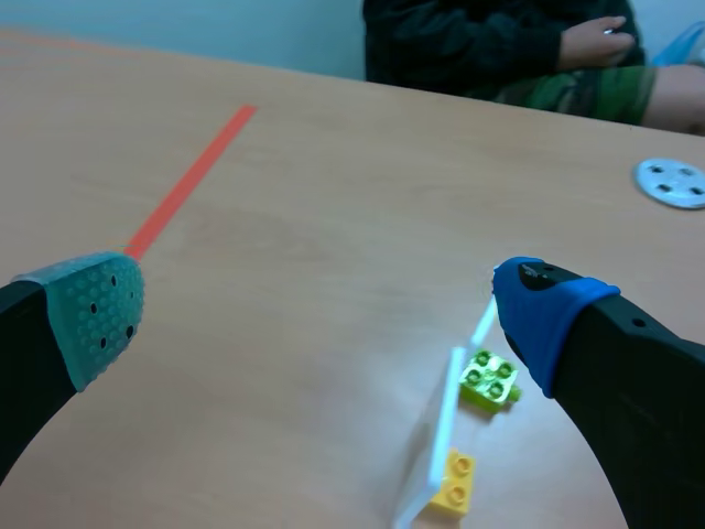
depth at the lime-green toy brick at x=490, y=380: 11.6 inches
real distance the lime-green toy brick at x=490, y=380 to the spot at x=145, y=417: 9.3 inches
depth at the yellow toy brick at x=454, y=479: 10.1 inches
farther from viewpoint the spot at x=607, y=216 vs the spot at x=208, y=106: The spot at x=208, y=106
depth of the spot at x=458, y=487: 9.9 inches
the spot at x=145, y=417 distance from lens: 11.5 inches
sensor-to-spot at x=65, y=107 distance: 20.6 inches
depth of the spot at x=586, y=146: 19.1 inches
